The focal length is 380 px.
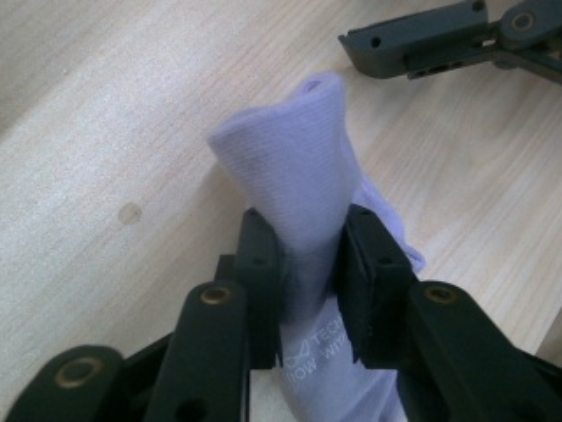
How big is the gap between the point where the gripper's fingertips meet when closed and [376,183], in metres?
0.04

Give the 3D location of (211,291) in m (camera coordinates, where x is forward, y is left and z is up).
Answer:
(0.070, 0.013, -0.015)

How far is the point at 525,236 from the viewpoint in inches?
6.14

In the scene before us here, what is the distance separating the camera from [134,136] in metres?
0.11

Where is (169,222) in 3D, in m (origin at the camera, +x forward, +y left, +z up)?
(0.111, 0.033, -0.003)

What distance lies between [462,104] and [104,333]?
14.8cm

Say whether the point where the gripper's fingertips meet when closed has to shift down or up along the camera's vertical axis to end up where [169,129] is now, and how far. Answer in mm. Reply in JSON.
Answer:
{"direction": "up", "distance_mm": 31}

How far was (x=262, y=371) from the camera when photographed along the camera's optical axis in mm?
99

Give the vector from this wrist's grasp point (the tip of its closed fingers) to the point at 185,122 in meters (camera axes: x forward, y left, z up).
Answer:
(0.001, 0.036, 0.033)

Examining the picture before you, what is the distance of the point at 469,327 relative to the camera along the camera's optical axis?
0.06 meters

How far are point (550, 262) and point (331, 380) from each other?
0.12 metres

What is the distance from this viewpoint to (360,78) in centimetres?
13.5

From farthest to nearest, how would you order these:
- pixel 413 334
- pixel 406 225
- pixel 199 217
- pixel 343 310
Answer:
pixel 406 225 > pixel 199 217 > pixel 343 310 > pixel 413 334

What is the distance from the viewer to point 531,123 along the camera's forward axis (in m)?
0.16

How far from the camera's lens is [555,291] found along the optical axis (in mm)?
160

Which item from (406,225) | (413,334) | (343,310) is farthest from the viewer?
(406,225)

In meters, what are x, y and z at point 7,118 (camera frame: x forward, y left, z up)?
(0.098, 0.073, 0.025)

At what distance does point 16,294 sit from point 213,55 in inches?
3.48

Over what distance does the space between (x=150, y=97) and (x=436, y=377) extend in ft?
0.33

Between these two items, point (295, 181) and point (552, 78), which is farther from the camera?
point (552, 78)

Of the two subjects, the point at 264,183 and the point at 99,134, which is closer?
the point at 264,183

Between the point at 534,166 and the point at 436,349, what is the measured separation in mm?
137

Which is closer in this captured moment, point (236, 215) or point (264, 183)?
point (264, 183)

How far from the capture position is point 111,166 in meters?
0.11

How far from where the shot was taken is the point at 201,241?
0.372 feet

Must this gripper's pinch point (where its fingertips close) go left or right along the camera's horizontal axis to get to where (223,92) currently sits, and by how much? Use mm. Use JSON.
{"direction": "left", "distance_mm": 24}

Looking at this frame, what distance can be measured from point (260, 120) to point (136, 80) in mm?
58
